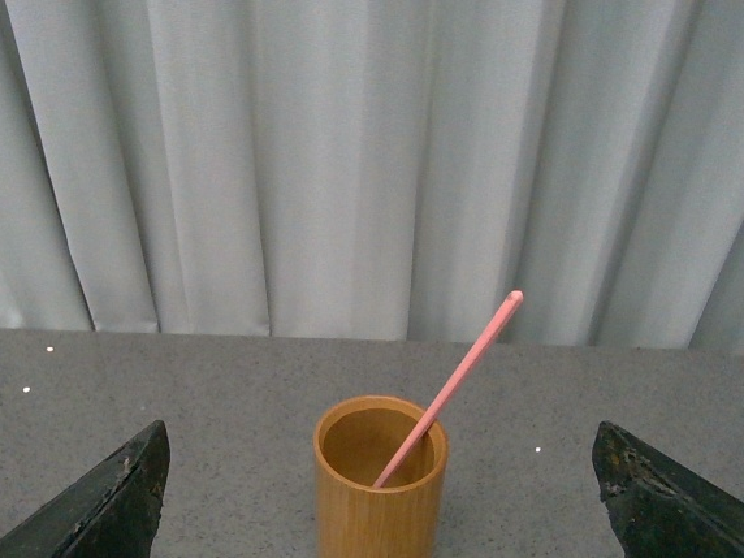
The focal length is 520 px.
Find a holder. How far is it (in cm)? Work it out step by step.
Pixel: (380, 509)
Edges: (316, 508), (438, 508)
Span in the image = 438 - 316 = 122 px
True span ≈ 7.3 cm
Distance = focal length × true span / span in the image = 520 × 7.3 / 122 = 31.1 cm
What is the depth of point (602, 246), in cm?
57.7
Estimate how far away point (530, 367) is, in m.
0.587
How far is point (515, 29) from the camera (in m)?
0.475
